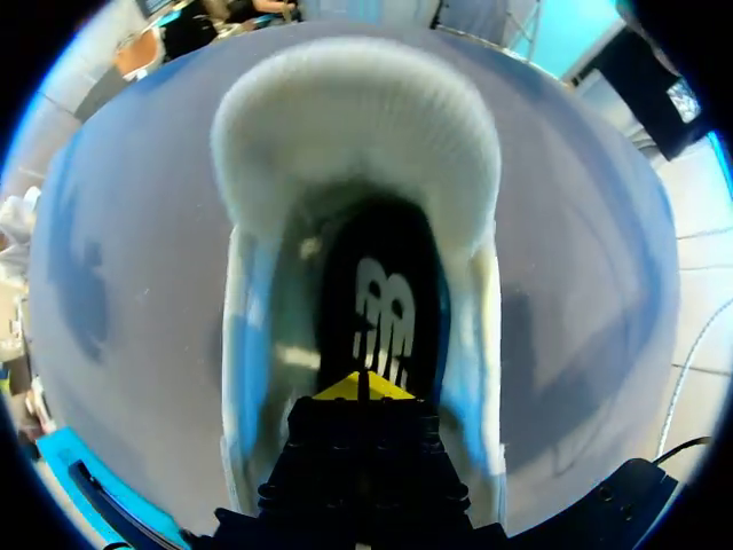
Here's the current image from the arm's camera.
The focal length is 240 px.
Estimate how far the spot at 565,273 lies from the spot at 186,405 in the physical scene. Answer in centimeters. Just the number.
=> 31.6
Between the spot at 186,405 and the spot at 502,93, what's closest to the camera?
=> spot at 186,405
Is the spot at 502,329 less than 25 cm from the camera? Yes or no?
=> Yes
